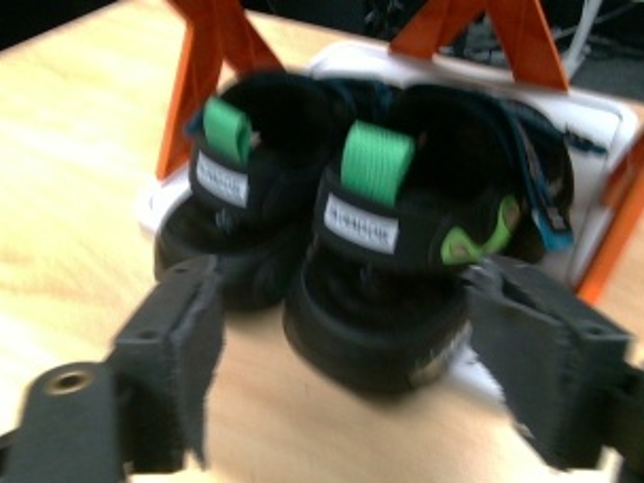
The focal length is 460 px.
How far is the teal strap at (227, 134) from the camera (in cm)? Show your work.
Real size ≈ 2.0 cm
Edge pixels: (227, 104), (227, 157)
Size in the image = 157 - 104 = 53 px
Depth = focal length * real size / size in the image = 460 * 2.0 / 53 = 17.4 cm
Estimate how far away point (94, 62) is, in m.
0.428
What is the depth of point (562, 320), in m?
0.073
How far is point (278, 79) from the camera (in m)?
0.191
